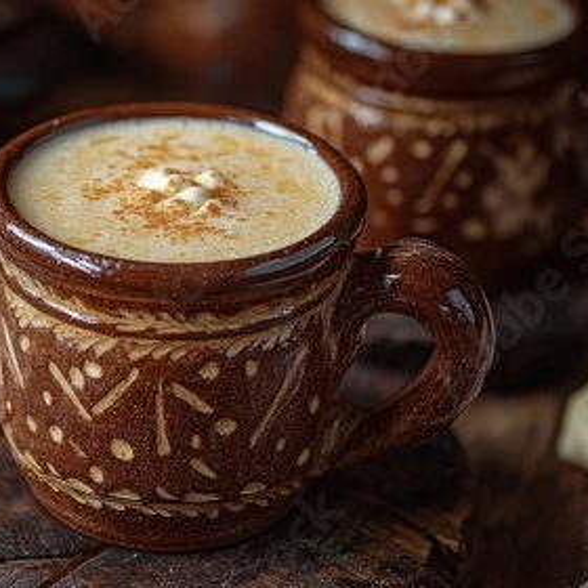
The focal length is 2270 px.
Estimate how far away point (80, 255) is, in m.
0.511
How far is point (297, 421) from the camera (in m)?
0.540
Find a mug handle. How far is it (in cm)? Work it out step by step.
Location: (450, 332)
Endpoints: (404, 446), (427, 242)
Apparent size = √((427 - 404)² + (446 - 242)²) = 205 px
True size ≈ 4.9 cm
Distance from the camera = focal length × true size / apparent size = 2270 × 4.9 / 205 = 54.3 cm
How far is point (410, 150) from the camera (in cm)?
65.3
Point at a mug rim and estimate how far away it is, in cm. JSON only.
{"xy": [154, 269], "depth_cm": 50.7}
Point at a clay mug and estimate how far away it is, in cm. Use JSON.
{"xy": [211, 360], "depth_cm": 52.0}
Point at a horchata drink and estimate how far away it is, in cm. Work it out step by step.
Location: (173, 190)
Endpoints: (9, 185), (337, 190)
Apparent size = √((337 - 9)² + (190 - 185)²) = 328 px
True size ≈ 7.9 cm
Distance from the camera = focal length × true size / apparent size = 2270 × 7.9 / 328 = 54.7 cm
